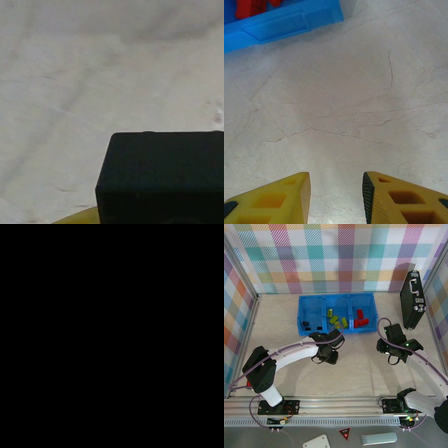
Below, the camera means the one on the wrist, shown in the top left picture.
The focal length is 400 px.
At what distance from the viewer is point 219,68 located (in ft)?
0.481

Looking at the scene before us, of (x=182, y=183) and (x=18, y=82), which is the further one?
(x=18, y=82)

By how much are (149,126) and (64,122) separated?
3.3 centimetres

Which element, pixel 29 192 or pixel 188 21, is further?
pixel 29 192

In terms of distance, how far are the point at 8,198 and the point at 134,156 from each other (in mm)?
104

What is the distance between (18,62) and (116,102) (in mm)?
39

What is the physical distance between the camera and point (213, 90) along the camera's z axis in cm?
15.0

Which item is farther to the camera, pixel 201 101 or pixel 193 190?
pixel 201 101

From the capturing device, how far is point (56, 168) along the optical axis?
16.8cm

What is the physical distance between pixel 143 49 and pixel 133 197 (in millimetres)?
81

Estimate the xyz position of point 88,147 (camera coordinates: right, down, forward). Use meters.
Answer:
(-0.009, 0.014, 0.163)

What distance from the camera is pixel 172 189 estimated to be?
7.5cm

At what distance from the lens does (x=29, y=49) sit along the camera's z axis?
152mm

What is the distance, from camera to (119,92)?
0.154 meters

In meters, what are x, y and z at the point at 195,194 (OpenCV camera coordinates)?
(0.016, 0.016, 0.075)

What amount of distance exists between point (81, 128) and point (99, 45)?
0.111 feet

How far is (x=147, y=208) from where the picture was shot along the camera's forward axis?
0.078m

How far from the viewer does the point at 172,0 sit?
0.140 m

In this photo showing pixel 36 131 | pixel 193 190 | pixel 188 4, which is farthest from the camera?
pixel 36 131

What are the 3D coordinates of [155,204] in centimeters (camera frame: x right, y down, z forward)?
(0.9, 1.8, 7.7)

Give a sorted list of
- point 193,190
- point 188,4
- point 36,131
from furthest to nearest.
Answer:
point 36,131
point 188,4
point 193,190

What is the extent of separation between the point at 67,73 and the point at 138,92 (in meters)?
0.028

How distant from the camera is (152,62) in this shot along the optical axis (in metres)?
0.149
